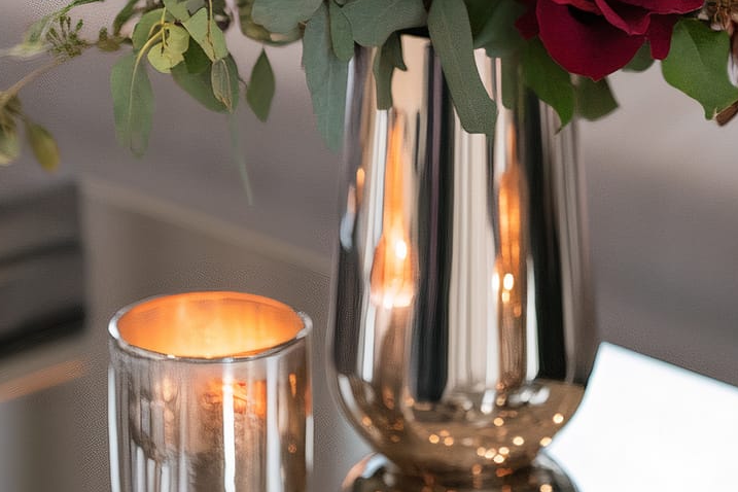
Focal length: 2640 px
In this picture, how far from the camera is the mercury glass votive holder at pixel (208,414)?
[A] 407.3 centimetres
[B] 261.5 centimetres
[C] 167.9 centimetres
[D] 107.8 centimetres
[D]
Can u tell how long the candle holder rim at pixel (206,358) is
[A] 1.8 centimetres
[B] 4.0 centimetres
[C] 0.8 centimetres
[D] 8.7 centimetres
[D]
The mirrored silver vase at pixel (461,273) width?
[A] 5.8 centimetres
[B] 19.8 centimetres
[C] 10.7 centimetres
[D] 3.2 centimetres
[C]
